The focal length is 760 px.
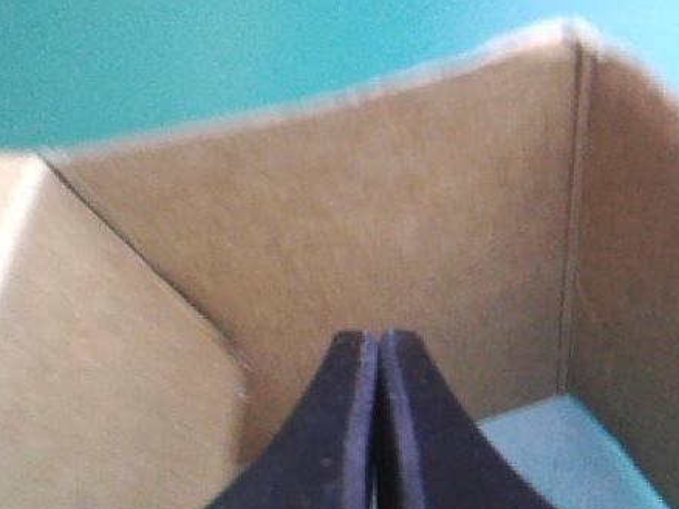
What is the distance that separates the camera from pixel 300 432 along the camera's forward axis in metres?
0.090

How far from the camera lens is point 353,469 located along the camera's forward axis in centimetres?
8.3

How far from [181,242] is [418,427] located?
96 millimetres

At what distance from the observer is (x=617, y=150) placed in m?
0.155

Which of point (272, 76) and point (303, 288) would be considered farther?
point (272, 76)

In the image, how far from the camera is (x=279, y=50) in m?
0.359

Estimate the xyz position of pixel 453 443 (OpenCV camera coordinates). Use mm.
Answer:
(13, 21, 88)

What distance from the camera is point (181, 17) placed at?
1.231 feet

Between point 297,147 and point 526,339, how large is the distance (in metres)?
0.127

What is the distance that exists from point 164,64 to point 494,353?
21.8 cm

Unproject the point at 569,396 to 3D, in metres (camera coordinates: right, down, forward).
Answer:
(0.086, 0.053, 0.290)

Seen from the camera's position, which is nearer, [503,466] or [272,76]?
[503,466]

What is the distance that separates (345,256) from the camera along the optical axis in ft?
0.619

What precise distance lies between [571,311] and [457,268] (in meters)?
0.053

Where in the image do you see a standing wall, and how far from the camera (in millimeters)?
(385, 206), 175 millimeters

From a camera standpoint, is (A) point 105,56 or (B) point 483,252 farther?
(A) point 105,56

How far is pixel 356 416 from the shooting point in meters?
0.094

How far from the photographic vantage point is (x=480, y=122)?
156 millimetres
